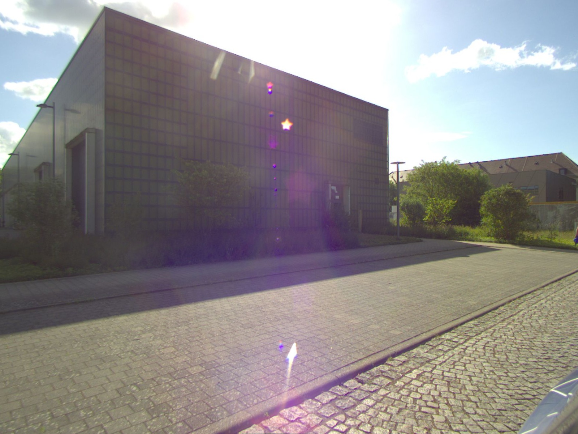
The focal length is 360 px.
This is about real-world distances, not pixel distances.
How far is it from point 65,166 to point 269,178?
1167 centimetres

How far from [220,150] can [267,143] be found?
11.3 feet

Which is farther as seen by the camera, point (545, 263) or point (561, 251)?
point (561, 251)

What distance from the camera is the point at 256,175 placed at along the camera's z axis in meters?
21.3

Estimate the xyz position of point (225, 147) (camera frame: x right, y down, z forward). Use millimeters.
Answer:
(-3550, -3734, 19784)

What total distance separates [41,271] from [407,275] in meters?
8.79

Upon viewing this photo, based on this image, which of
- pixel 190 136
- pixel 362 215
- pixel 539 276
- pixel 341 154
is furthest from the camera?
pixel 362 215

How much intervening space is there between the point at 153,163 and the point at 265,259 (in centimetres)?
860

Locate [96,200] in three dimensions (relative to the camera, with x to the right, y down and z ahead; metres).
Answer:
(-8.96, -0.74, 16.31)

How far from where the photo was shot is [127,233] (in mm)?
12500

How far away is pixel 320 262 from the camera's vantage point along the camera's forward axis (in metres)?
10.8

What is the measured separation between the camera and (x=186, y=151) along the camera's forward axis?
18.2 meters

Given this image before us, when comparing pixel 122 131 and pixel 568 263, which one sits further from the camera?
pixel 122 131

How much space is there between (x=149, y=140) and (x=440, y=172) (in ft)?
93.1

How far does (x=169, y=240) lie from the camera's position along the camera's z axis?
1274cm

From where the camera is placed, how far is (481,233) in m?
23.0

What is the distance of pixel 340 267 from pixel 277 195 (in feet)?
41.2

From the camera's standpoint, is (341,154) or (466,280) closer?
(466,280)

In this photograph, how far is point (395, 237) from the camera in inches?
785

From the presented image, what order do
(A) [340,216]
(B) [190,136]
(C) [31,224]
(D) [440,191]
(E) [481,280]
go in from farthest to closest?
(D) [440,191] > (A) [340,216] > (B) [190,136] > (C) [31,224] > (E) [481,280]

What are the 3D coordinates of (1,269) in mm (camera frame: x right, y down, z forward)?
(-7393, 1287, 8927)

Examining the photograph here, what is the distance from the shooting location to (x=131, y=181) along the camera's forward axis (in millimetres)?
16231

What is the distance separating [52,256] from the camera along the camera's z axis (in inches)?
360
